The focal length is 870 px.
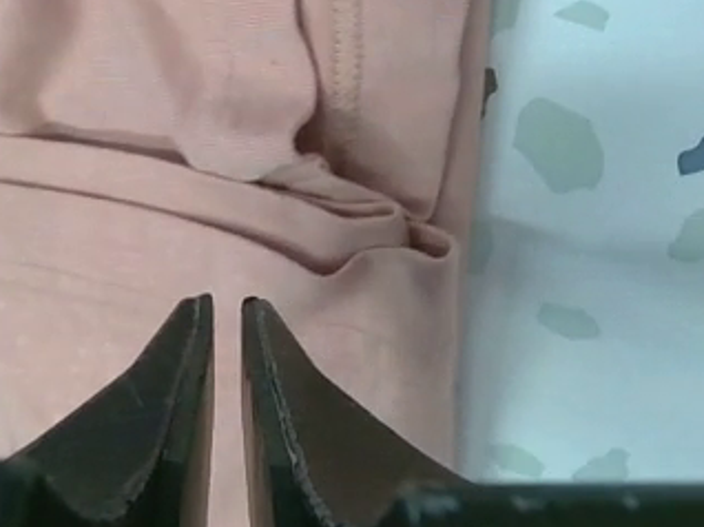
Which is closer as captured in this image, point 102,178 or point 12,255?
point 102,178

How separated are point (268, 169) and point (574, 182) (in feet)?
0.187

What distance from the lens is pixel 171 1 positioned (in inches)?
6.75

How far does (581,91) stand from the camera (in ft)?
0.513

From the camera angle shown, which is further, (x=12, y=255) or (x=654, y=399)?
(x=12, y=255)

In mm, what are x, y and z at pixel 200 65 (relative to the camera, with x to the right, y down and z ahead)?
(-31, -41, 176)

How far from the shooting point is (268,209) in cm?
17.6

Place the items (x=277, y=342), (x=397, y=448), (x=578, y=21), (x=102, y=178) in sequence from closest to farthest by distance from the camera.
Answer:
1. (x=397, y=448)
2. (x=277, y=342)
3. (x=578, y=21)
4. (x=102, y=178)

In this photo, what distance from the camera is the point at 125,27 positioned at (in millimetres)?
181

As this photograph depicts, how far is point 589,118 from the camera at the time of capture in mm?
158

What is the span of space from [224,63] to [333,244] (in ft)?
0.140

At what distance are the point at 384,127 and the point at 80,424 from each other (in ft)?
0.311

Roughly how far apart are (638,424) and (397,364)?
4.7cm

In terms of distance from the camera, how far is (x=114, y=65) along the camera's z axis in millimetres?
187

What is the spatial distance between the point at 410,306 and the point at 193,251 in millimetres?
49

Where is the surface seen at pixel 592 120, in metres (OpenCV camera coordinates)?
(0.041, -0.025, 0.158)

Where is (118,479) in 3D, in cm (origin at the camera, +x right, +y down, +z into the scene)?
(-2.0, 1.8, 7.3)

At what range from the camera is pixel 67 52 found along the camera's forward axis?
0.190 m

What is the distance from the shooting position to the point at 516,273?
0.176 metres

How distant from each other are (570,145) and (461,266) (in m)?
0.032

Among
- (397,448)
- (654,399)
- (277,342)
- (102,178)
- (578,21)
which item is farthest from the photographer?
(102,178)

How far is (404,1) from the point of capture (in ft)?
0.494

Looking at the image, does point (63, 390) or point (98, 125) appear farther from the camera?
point (63, 390)
